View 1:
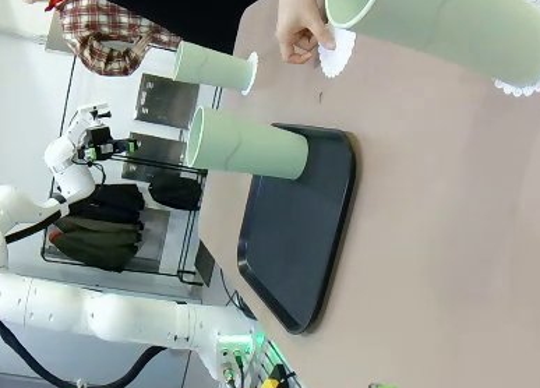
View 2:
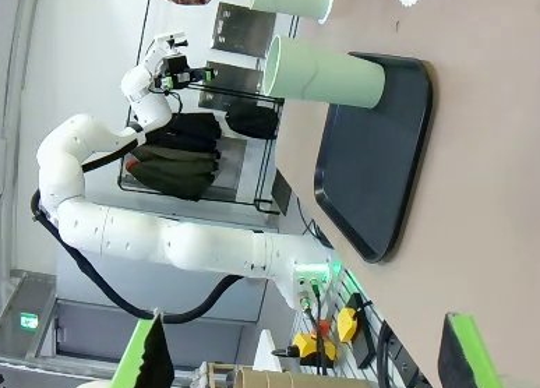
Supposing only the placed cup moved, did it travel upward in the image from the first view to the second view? yes
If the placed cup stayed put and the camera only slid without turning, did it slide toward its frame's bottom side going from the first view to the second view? yes
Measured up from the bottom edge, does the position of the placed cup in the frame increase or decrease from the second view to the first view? decrease
